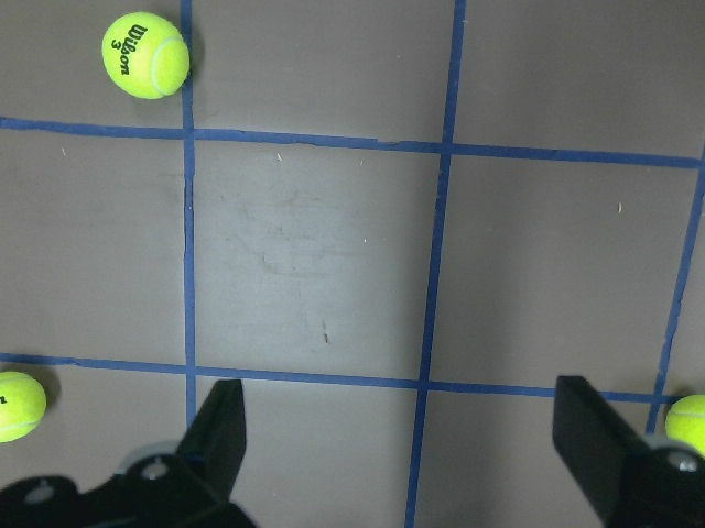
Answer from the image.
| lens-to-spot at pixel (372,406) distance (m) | 0.54 |
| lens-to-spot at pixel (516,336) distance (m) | 0.52 |
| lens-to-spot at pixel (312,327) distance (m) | 0.53 |
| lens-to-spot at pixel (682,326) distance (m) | 0.52 |
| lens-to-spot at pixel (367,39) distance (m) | 0.46 |
